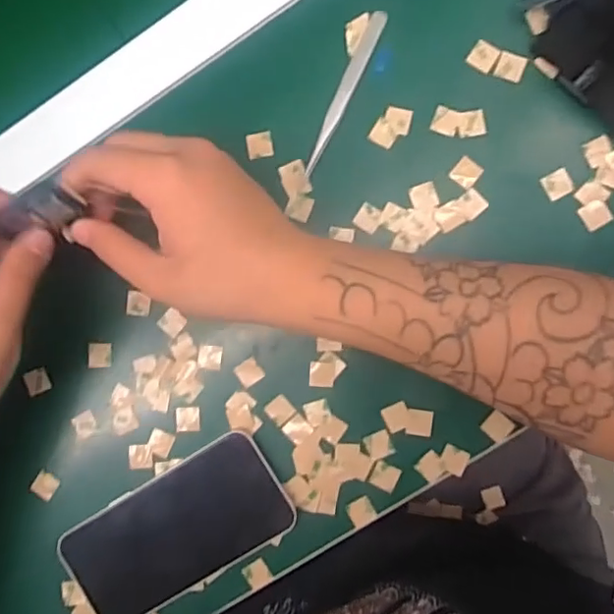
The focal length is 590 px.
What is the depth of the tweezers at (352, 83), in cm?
36.2
